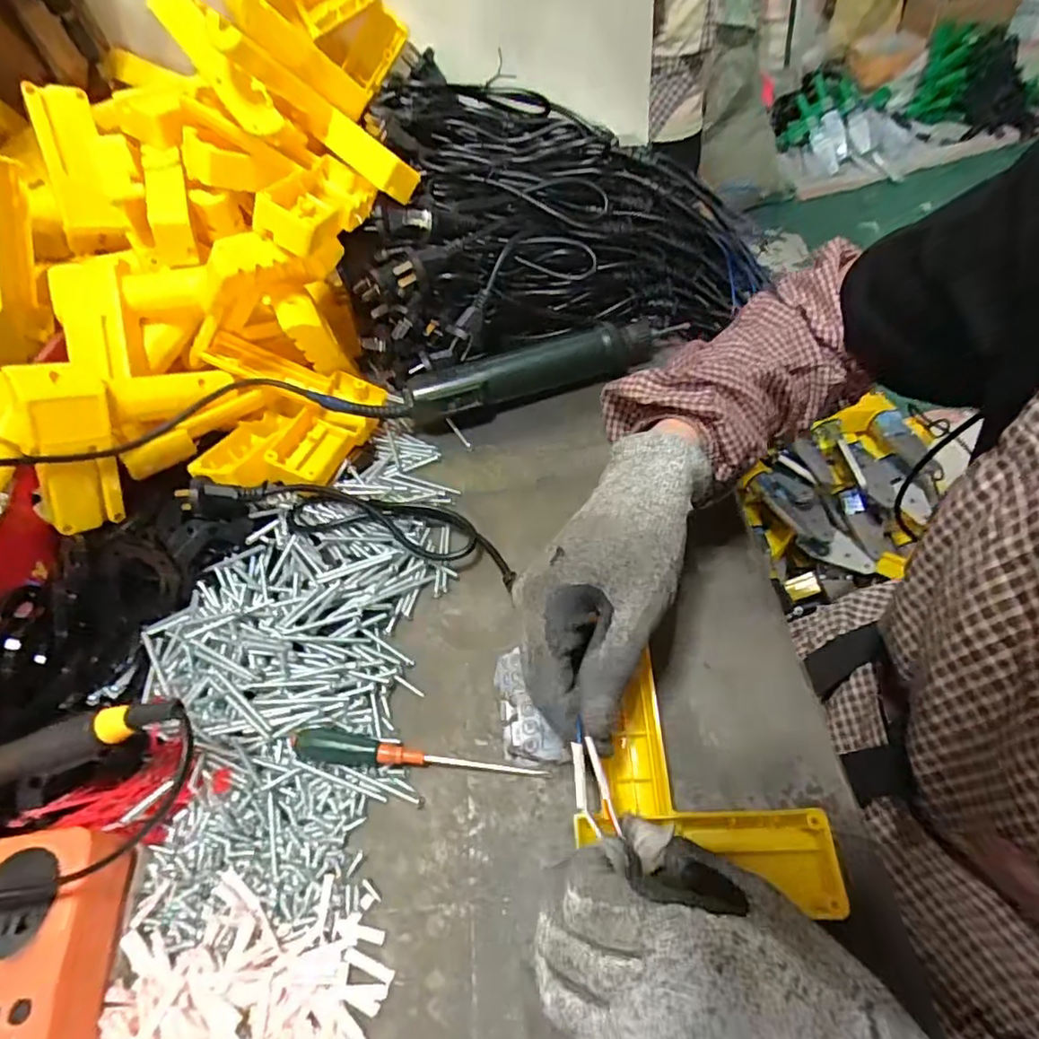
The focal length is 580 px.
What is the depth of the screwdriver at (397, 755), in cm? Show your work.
Edge pixels: (292, 742), (550, 773)
Actual size across the view ≈ 14.7 cm
Size in pixels = √((550 − 292)² + (773 − 742)²) = 260 px
Distance from the camera = focal length × actual size ÷ size in pixels = 580 × 14.7 ÷ 260 = 32.8 cm
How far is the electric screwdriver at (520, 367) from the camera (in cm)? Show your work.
Edge pixels: (407, 403), (666, 335)
Actual size across the view ≈ 23.5 cm
Size in pixels = √((666 − 407)² + (403 − 335)²) = 268 px
Distance from the camera = focal length × actual size ÷ size in pixels = 580 × 23.5 ÷ 268 = 50.9 cm
